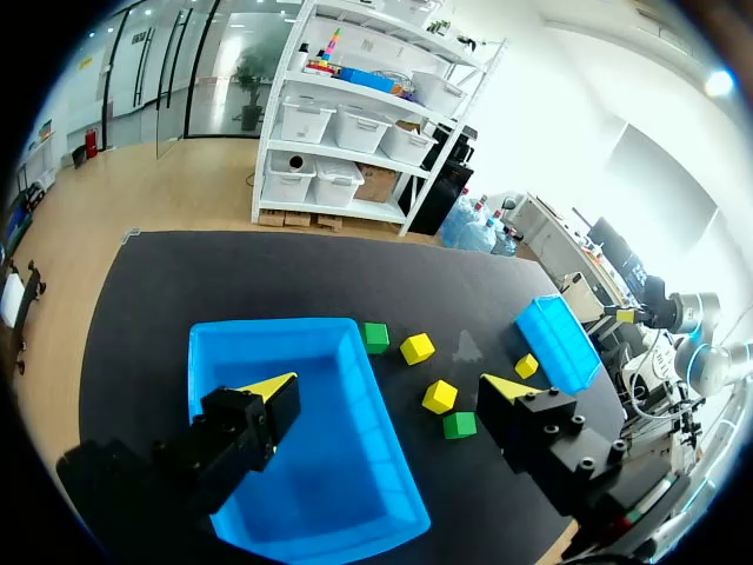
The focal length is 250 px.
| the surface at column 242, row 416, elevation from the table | 19.4 centimetres. |
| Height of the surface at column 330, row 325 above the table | 6.6 centimetres. |
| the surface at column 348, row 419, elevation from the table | 0.0 centimetres. |
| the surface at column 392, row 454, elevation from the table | 5.7 centimetres. |
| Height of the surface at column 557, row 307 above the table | 5.4 centimetres. |
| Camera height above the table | 27.7 centimetres. |
